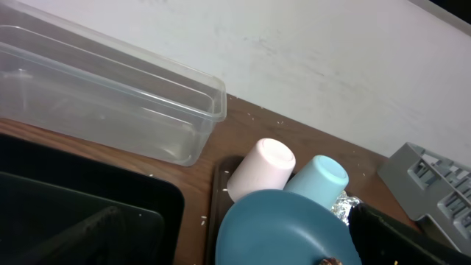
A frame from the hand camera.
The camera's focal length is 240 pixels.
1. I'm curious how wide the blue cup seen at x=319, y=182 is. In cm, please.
6 cm
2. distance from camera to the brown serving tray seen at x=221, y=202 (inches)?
12 in
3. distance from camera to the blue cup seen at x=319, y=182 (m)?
0.31 m
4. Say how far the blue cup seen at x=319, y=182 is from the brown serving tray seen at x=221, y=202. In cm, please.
13 cm
